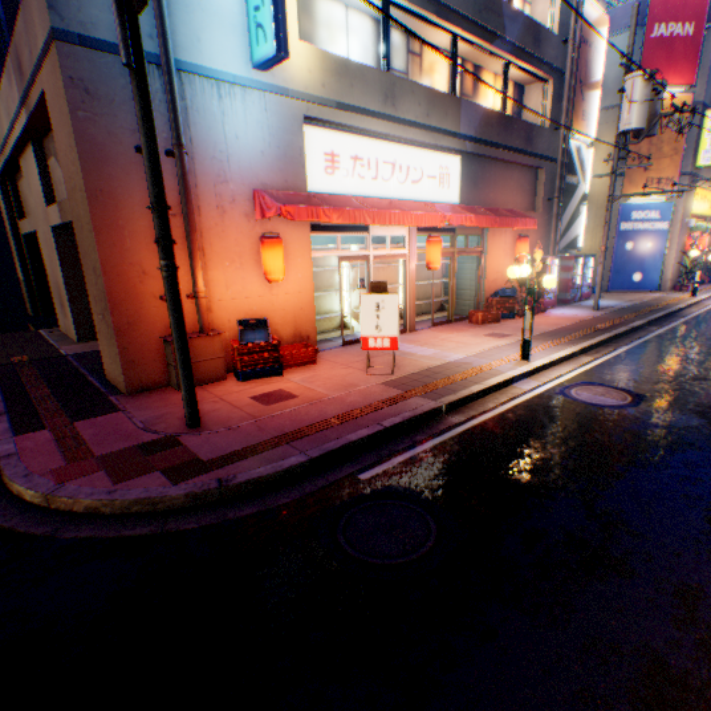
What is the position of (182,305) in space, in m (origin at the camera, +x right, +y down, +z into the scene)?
(-2.45, -0.69, 6.24)

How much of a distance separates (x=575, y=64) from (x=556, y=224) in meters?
5.69

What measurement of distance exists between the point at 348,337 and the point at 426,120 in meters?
6.46

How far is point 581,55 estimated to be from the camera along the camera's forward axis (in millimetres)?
16606

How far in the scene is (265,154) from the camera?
9.29 metres

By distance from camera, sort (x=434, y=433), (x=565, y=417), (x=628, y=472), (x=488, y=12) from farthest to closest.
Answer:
(x=488, y=12) > (x=565, y=417) > (x=434, y=433) > (x=628, y=472)

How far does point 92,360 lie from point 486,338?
10478 mm

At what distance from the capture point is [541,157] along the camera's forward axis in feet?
53.8

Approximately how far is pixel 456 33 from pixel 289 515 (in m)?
14.0

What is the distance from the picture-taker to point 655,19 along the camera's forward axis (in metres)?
19.0

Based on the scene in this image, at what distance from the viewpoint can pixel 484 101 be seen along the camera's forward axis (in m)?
15.2

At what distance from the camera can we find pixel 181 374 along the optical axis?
21.1 ft

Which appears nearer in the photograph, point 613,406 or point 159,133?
point 613,406

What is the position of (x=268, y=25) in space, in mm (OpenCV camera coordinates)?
(-1556, -5969, 8167)

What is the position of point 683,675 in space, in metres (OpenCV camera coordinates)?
(2.25, 2.20, 2.67)

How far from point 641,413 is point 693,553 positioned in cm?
381

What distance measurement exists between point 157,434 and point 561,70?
1880 centimetres

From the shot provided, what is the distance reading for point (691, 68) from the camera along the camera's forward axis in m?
19.3

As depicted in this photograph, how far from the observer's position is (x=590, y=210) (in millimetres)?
21714

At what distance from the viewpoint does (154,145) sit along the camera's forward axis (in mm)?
5705

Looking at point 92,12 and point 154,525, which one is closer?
point 154,525

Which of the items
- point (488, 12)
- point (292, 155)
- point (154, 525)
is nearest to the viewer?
point (154, 525)

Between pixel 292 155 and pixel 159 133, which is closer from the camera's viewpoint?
pixel 159 133
